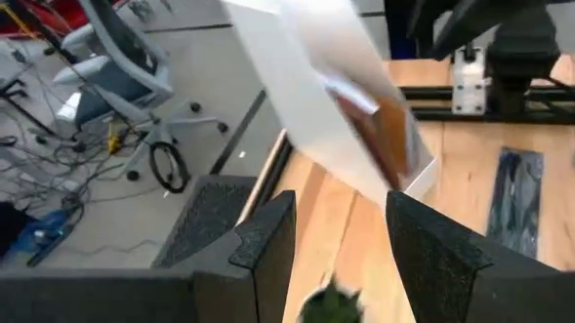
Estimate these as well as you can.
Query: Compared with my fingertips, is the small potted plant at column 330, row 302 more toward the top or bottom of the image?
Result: The small potted plant at column 330, row 302 is closer to the bottom edge than the fingertips.
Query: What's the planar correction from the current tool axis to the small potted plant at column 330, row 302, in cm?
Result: Shift 0.6 cm right and 21.4 cm down.
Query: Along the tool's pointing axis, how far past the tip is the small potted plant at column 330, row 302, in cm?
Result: 16.5 cm ahead.
